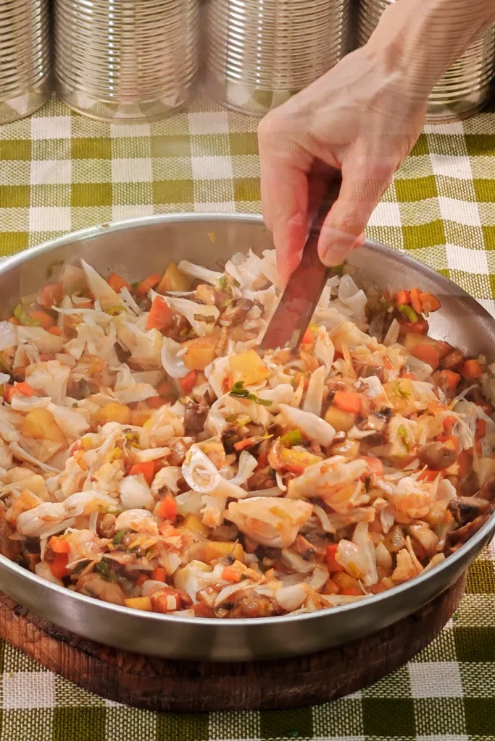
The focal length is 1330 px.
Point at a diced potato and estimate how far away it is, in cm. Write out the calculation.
Location: (42, 426)
Endpoints: (25, 418), (66, 440)
Span in pixels = √((66 − 25)² + (440 − 418)²) = 47 px
Physical span ≈ 2.5 cm
Distance = focal length × physical span / span in pixels = 1330 × 2.5 / 47 = 70.7 cm
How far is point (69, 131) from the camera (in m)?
0.739
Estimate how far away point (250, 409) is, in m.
0.693
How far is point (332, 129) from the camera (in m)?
0.609
